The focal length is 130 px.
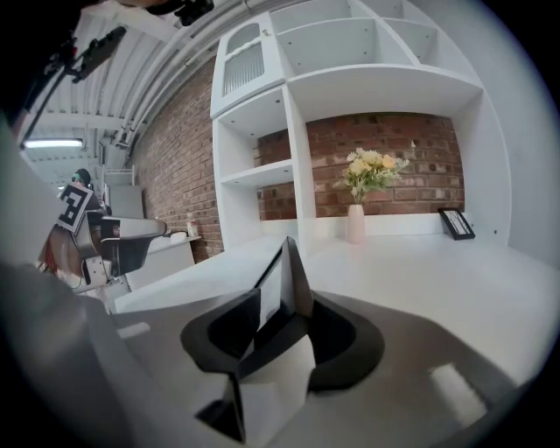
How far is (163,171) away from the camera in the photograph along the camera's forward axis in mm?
1115

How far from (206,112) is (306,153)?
974mm

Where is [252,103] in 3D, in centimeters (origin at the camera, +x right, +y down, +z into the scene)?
(-8.6, -37.8, 32.4)

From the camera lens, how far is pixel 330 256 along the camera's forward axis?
32.5cm

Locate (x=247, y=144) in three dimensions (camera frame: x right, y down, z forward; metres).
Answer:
(-0.149, -0.361, 0.539)

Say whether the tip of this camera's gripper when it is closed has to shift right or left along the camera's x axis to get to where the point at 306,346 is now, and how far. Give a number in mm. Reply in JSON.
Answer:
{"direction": "right", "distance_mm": 35}

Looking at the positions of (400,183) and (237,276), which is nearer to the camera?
(237,276)

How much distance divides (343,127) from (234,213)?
1.975ft

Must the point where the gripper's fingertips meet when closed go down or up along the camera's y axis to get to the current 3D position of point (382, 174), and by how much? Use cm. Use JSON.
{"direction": "up", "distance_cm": 18.7}

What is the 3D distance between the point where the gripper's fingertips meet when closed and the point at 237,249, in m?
0.373

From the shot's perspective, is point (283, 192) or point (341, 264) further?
point (283, 192)

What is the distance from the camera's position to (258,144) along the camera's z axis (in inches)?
25.58

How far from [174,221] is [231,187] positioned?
1.115m

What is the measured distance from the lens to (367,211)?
509mm

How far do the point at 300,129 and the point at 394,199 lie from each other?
0.476 meters

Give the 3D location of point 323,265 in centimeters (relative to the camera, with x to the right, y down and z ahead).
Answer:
(9.8, 9.4, 28.4)

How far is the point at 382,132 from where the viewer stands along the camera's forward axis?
420 mm

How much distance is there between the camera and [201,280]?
25.7cm

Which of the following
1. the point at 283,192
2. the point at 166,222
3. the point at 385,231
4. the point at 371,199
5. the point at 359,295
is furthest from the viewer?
the point at 166,222

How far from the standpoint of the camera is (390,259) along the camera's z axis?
0.836ft

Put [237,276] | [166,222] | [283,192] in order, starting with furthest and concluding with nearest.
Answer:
[166,222]
[283,192]
[237,276]

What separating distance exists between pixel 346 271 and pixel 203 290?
0.946ft

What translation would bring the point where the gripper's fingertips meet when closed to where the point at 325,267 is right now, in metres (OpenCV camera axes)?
(0.107, 0.043, 0.170)

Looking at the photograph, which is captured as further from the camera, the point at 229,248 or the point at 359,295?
the point at 229,248

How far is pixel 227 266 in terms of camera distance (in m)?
0.325

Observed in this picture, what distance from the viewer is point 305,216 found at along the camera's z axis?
339 mm

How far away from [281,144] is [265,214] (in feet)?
1.222
